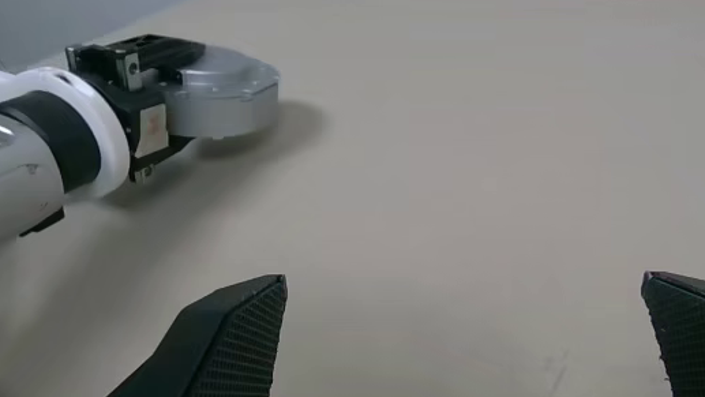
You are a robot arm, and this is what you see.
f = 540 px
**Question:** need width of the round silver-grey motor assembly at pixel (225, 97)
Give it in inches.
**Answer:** About 2.4 in across.

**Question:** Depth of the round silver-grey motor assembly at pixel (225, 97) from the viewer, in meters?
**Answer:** Approximately 0.283 m.

